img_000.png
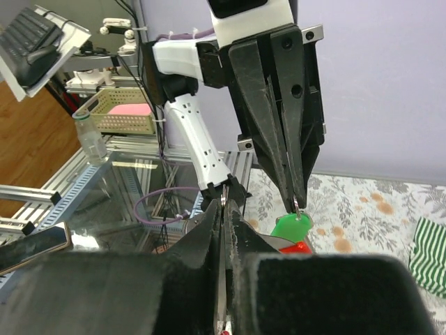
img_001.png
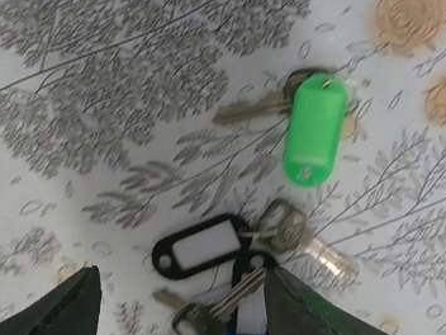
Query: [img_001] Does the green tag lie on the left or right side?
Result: Right.
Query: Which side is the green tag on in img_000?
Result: Right.
